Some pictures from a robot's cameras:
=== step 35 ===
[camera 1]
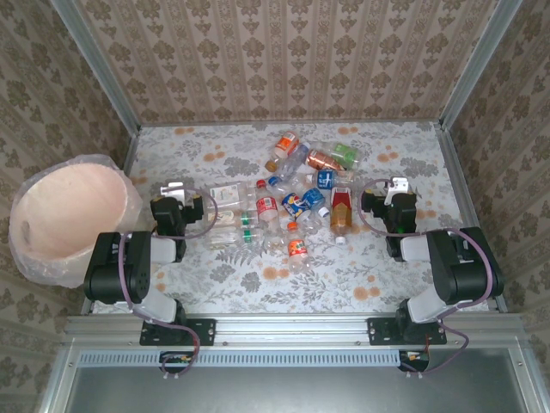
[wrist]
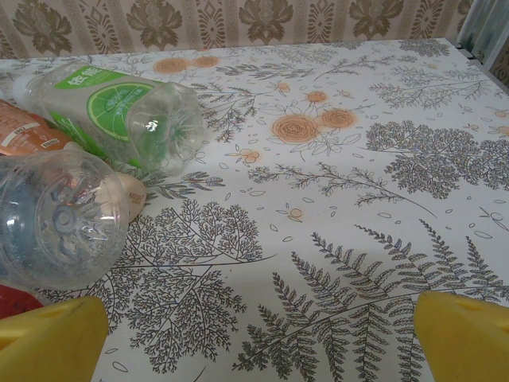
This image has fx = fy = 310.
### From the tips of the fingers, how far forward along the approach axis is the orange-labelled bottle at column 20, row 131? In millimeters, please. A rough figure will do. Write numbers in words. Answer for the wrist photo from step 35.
One hundred twenty-two millimetres.

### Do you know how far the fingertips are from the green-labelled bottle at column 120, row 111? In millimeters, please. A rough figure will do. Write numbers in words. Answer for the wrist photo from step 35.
One hundred sixty-eight millimetres.

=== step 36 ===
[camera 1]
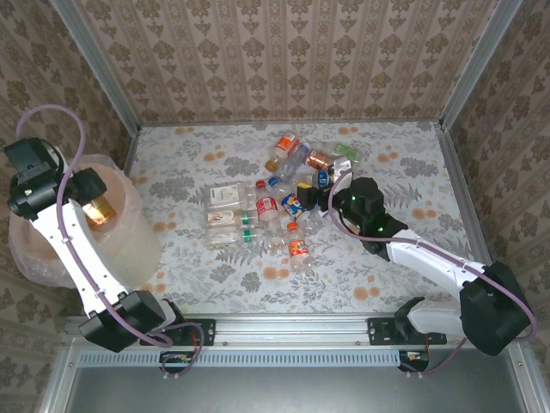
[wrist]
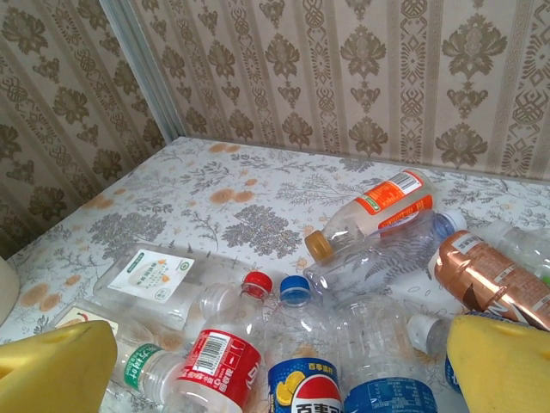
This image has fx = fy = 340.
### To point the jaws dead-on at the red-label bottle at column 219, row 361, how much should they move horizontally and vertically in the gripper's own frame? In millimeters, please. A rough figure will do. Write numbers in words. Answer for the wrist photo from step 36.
Left: forty-seven millimetres, down: one hundred fifty-six millimetres.

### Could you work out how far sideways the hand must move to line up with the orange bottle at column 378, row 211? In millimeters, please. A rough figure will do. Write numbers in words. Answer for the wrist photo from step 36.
Right: one hundred thirteen millimetres.

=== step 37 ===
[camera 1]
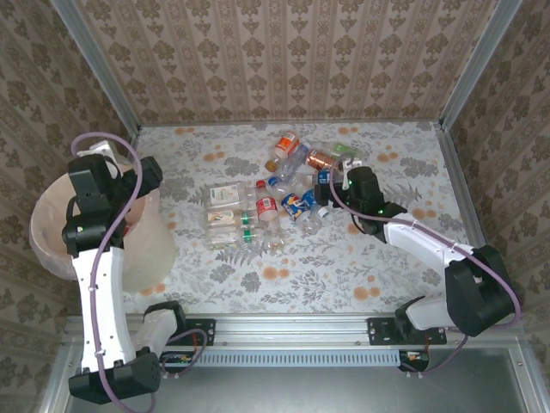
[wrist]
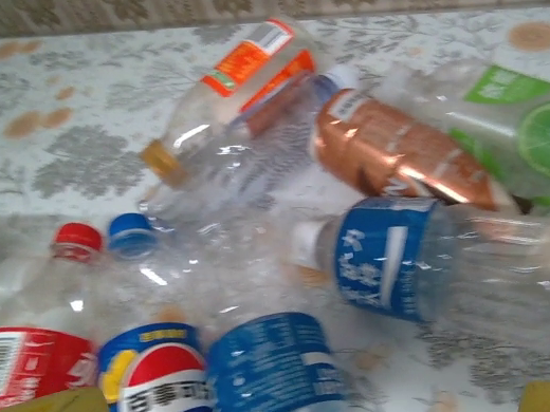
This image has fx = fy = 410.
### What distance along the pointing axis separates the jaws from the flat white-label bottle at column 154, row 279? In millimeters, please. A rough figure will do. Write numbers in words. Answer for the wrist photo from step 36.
Two hundred thirty-four millimetres.

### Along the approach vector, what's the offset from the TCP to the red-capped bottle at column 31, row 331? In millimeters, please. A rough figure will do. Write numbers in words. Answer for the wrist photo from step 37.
One hundred thirteen millimetres.

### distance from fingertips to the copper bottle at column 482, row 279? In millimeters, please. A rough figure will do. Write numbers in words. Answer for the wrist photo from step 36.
Two hundred fifty-three millimetres.

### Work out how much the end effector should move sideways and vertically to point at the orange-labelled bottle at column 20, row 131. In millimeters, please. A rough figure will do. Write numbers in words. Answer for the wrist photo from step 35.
Left: one hundred forty-nine millimetres, up: twenty-four millimetres.

